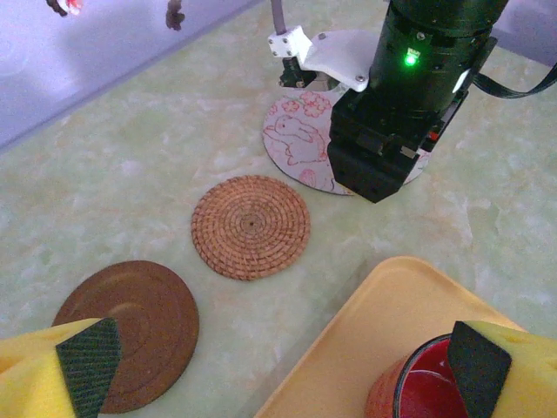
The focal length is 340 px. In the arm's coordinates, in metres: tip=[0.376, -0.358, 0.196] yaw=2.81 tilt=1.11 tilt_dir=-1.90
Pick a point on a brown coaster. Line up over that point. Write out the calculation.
Brown coaster: pixel (150, 302)
Going straight down, the gripper lands at: (281, 388)
Gap right in the picture ≈ -0.105 m
Gap up in the picture ≈ 0.058 m
Picture right, in the arm's axes = (cos(yaw), sin(yaw)) = (cos(2.81), sin(2.81)) = (-0.946, 0.326)
Picture up, in the arm's axes = (-sin(yaw), cos(yaw)) = (-0.326, -0.946)
Move = gap right · picture right + gap up · picture up = -0.105 · (-0.946, 0.326) + 0.058 · (-0.326, -0.946) = (0.080, -0.089) m
Goal = tip + move = (0.376, -0.358) + (0.080, -0.089) = (0.456, -0.447) m
Length of the move = √(0.080² + (-0.089)²) = 0.120 m
Lined up already (within 0.02 m)? 0.120 ≥ 0.02, so no
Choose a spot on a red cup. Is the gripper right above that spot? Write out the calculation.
Red cup: pixel (416, 387)
Going straight down, the gripper lands at: (281, 388)
Gap right in the picture ≈ 0.093 m
Gap up in the picture ≈ 0.002 m
Picture right, in the arm's axes = (cos(yaw), sin(yaw)) = (cos(2.81), sin(2.81)) = (-0.946, 0.326)
Picture up, in the arm's axes = (-sin(yaw), cos(yaw)) = (-0.326, -0.946)
Move = gap right · picture right + gap up · picture up = 0.093 · (-0.946, 0.326) + 0.002 · (-0.326, -0.946) = (-0.089, 0.028) m
Goal = tip + move = (0.376, -0.358) + (-0.089, 0.028) = (0.287, -0.330) m
Length of the move = √((-0.089)² + 0.028²) = 0.093 m
Lined up (within 0.02 m)? 0.093 ≥ 0.02, so no
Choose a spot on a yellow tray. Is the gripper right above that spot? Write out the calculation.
Yellow tray: pixel (406, 304)
Going straight down, the gripper lands at: (281, 388)
Gap right in the picture ≈ 0.099 m
Gap up in the picture ≈ 0.063 m
Picture right, in the arm's axes = (cos(yaw), sin(yaw)) = (cos(2.81), sin(2.81)) = (-0.946, 0.326)
Picture up, in the arm's axes = (-sin(yaw), cos(yaw)) = (-0.326, -0.946)
Move = gap right · picture right + gap up · picture up = 0.099 · (-0.946, 0.326) + 0.063 · (-0.326, -0.946) = (-0.114, -0.027) m
Goal = tip + move = (0.376, -0.358) + (-0.114, -0.027) = (0.262, -0.385) m
Length of the move = √((-0.114)² + (-0.027)²) = 0.117 m
Lined up (within 0.02 m)? 0.117 ≥ 0.02, so no
